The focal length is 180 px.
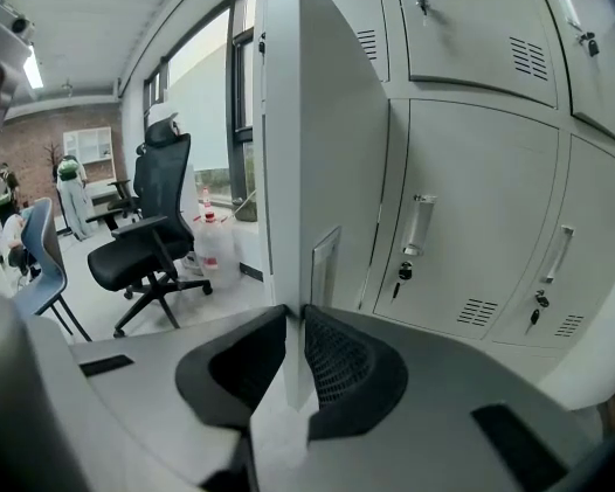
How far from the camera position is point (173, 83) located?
55.18 inches

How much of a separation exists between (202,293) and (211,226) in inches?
19.03

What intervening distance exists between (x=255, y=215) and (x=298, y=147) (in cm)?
125.6

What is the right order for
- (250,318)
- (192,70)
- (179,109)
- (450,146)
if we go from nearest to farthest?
(250,318), (450,146), (179,109), (192,70)

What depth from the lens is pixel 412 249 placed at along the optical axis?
0.29m

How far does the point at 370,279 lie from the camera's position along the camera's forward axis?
1.161 ft

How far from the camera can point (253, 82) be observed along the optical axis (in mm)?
287

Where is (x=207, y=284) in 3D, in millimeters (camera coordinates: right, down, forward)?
(-680, 281, 1111)

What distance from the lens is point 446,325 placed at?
12.08 inches

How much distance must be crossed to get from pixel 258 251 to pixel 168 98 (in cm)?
267.6

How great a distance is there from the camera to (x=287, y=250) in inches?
4.08

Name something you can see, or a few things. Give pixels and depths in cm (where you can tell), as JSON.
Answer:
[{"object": "lock", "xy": [402, 271], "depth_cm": 30.9}, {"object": "upright handle", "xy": [417, 223], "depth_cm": 26.8}, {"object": "locker door", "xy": [315, 137]}]

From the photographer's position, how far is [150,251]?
2.106ft

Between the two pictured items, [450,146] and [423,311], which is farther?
[423,311]

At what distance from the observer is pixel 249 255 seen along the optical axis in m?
1.23

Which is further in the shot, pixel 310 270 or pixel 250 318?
pixel 310 270

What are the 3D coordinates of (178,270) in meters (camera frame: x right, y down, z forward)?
(-1.057, 0.231, 1.258)

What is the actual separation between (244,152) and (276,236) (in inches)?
62.16
